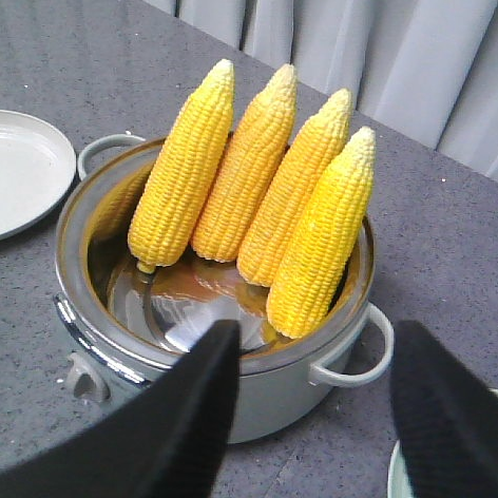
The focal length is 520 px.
Side offset from my fingertips to the pot at pixel (288, 374)?
Answer: 1.9cm to the left
In this image, how far are the gripper's fingertips from the corn at pixel (309, 273)?
[A] 28.0cm
[B] 15.9cm
Answer: [A]
Work out how far the pot at pixel (288, 374) is from the camera's viewpoint.
[A] 9.4cm
[B] 17.9cm
[C] 65.4cm
[D] 34.3cm
Answer: [D]
